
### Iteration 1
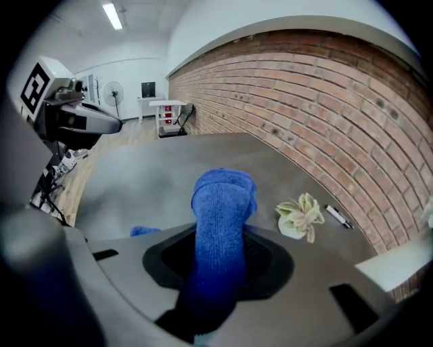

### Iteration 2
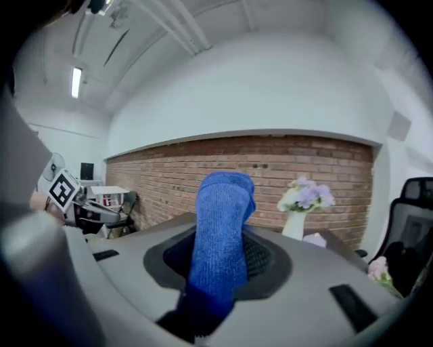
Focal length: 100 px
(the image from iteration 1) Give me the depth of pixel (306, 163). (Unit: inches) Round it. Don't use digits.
Sixteen inches.
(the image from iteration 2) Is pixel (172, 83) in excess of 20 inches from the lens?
Yes.
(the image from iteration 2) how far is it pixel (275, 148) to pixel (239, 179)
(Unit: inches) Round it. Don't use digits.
Twenty-eight inches.
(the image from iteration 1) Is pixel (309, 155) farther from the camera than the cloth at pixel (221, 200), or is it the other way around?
Pixel (309, 155).
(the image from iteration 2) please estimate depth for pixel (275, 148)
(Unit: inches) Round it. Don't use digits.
Twenty-seven inches.
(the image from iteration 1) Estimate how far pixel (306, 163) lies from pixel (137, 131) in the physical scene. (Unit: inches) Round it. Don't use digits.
One hundred twenty-four inches.
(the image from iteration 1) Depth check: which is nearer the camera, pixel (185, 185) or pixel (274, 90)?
Pixel (185, 185).
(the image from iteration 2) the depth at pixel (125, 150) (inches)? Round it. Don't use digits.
Fifty-four inches.
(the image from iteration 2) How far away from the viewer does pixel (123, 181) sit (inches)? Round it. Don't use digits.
Sixty-three inches.
